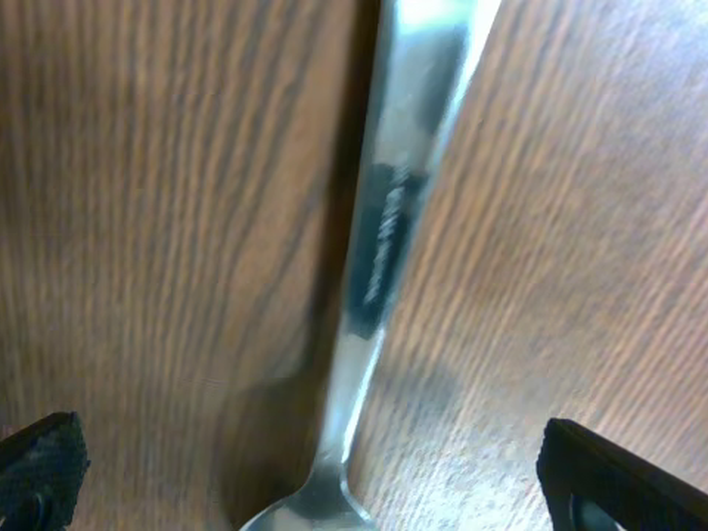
Depth-wise, of the point at [168, 258] and the point at [425, 486], the nearer is the point at [168, 258].
Depth-wise, of the point at [693, 309] and the point at [486, 31], the nearer is the point at [486, 31].
Depth-wise, of the point at [450, 118] and the point at [424, 313], the nearer is the point at [450, 118].
In this image, the depth of the point at [567, 114] is roughly 9.2cm.
The direct distance between the point at [168, 258] and the point at [486, 31] works out to 7.6cm.
The distance from the point at [424, 313] to the point at [425, 486] is 5.7cm.
